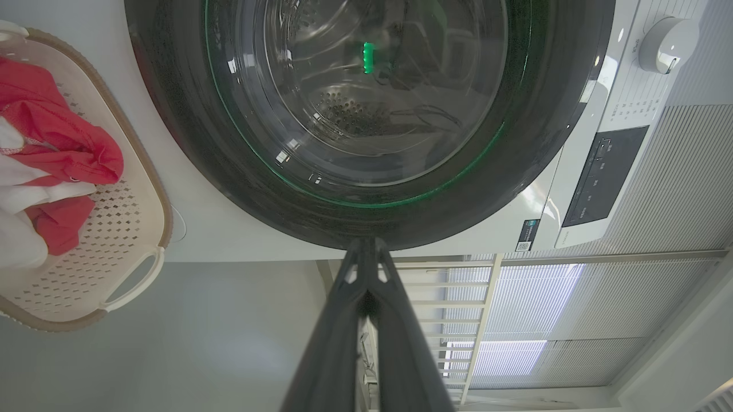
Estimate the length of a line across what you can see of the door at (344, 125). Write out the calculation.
Physical size ≈ 47.7 cm
Edges: (165, 125), (574, 125)
Apparent size = 574 − 165 = 409 px
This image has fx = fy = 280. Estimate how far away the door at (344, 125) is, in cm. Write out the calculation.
Distance from the camera = focal length × physical size ÷ apparent size = 280 × 47.7 ÷ 409 = 32.7 cm
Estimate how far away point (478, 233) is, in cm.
45.5
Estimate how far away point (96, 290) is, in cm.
34.4
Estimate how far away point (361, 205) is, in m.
0.399
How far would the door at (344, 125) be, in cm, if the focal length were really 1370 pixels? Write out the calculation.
Distance from the camera = focal length × physical size ÷ apparent size = 1370 × 47.7 ÷ 409 = 159.8 cm
